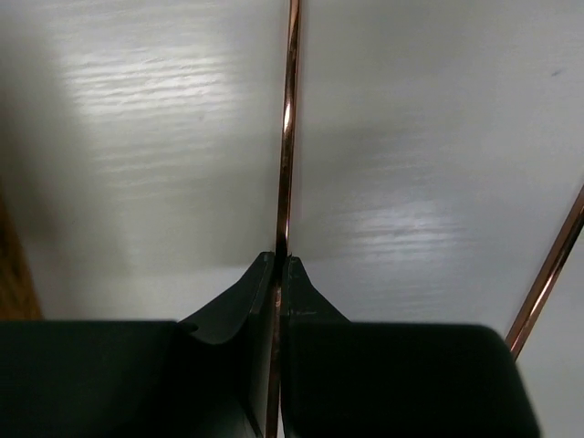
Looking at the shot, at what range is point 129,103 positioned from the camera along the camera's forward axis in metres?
0.128

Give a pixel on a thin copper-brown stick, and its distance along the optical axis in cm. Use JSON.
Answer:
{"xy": [287, 136], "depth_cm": 13.6}

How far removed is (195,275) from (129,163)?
0.054 m

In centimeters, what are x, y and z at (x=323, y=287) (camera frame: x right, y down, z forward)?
(1.4, 3.0, 16.4)

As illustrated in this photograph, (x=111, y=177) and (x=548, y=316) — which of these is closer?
(x=111, y=177)

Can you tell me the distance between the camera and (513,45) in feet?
0.425

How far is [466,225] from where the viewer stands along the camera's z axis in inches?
6.18

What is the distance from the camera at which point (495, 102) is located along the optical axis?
0.451ft

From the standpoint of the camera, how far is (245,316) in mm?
83

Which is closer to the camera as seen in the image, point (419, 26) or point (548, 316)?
point (419, 26)

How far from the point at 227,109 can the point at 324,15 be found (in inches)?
1.82

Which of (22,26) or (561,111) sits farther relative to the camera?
(561,111)

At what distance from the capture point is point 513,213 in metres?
0.156

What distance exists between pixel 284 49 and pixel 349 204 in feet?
0.211

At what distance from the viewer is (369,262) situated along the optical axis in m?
0.160

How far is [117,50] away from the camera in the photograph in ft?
0.397

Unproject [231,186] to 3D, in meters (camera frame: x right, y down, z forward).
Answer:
(-0.024, -0.014, 0.142)

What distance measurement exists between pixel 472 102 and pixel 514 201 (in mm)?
49
